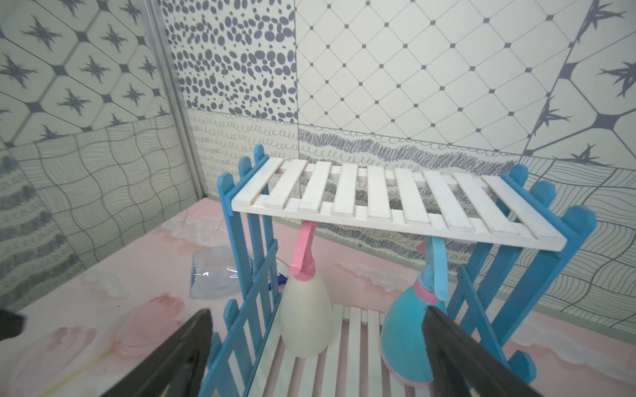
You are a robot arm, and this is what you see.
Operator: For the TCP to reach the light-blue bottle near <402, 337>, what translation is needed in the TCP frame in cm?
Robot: For the jaws to reach the light-blue bottle near <402, 337>, they need to travel 11.0cm right, 19.2cm down and 11.6cm forward.
